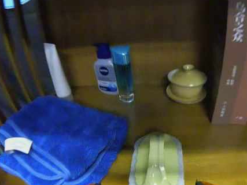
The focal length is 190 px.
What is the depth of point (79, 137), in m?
0.250
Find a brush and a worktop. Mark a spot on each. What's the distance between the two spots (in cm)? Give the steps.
Brush: pixel (156, 170), depth ~ 21.2 cm
Worktop: pixel (237, 155), depth ~ 27.8 cm
Gap in the image plane ~ 13.5 cm
Depth gap = 27.8 - 21.2 = 6.6 cm
Distance = sqrt(gap in the image plane**2 + depth gap**2) = sqrt(13.5**2 + 6.6**2) = 15.0 cm
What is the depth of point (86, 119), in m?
0.278
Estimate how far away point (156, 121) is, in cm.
36.0
